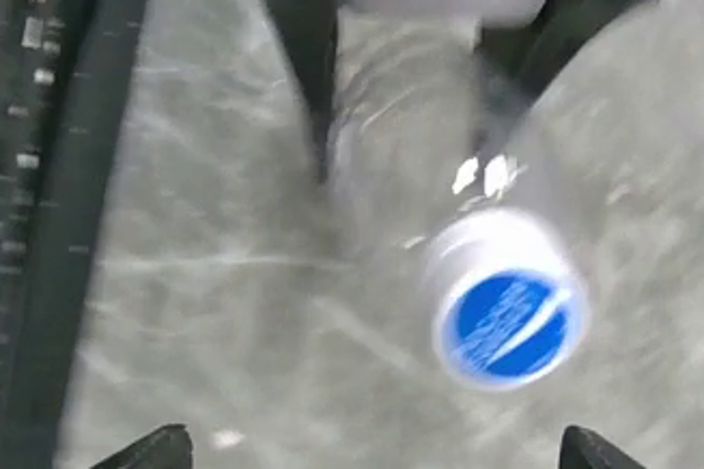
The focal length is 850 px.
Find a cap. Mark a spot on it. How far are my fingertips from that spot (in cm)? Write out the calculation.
Where the fingertips would meet: at (373, 448), depth ≈ 14.9 cm
Cap: at (504, 285), depth ≈ 16.0 cm
Ahead = object depth - fingertip depth = 16.0 - 14.9 = 1.1 cm
Right of the fingertips ≈ 2.4 cm
Down from the fingertips ≈ -3.0 cm
Distance = √(ahead² + right² + down²) = √(1.1² + 2.4² + (-3.0)²) = 4.0 cm
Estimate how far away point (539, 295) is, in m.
0.162
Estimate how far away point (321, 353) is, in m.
0.418
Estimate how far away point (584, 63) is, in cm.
44.9
